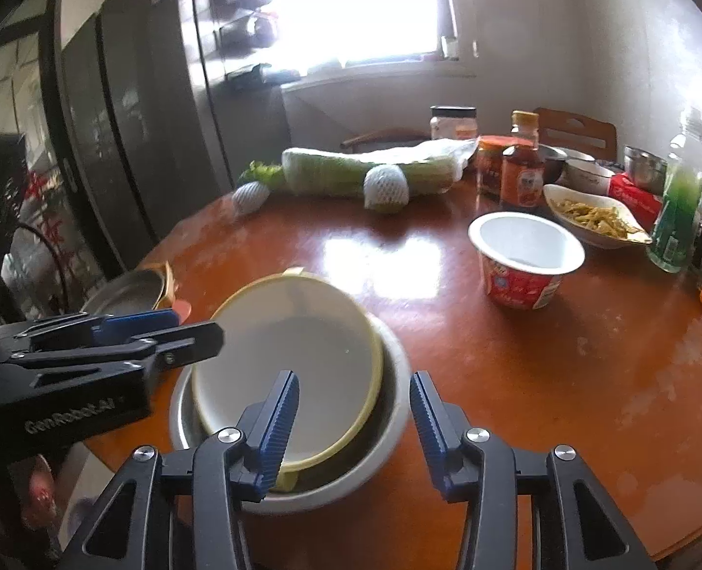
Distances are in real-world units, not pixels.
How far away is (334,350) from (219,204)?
55.3 centimetres

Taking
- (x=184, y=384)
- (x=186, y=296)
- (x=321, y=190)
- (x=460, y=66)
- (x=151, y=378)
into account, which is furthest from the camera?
(x=460, y=66)

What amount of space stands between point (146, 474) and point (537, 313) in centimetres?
28.3

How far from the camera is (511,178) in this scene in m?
0.345

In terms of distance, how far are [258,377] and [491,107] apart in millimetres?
1464

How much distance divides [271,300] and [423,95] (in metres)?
1.377

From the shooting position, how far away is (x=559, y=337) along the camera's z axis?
20.3 centimetres

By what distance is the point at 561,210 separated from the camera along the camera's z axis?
1.132 ft

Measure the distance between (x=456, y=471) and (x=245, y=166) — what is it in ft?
3.893

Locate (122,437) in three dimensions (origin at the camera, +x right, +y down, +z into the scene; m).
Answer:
(-0.195, 0.125, 0.173)

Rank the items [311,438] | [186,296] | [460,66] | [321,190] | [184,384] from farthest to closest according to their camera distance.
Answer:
[460,66] > [321,190] > [186,296] > [184,384] > [311,438]

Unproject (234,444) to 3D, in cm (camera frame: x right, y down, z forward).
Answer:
(-3.2, 4.3, 6.9)

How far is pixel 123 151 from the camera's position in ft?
2.897

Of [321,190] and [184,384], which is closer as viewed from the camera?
[184,384]

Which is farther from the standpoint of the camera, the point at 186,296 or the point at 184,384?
the point at 186,296

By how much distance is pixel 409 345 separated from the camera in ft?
0.737

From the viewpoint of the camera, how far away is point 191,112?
2.466 ft

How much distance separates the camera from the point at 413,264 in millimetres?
311

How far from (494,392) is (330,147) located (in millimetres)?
1450

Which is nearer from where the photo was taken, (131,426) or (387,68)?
(131,426)

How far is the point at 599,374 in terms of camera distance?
0.541ft

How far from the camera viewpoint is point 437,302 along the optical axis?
0.852ft

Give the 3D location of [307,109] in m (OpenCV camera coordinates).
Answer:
(-0.218, -0.871, 1.288)
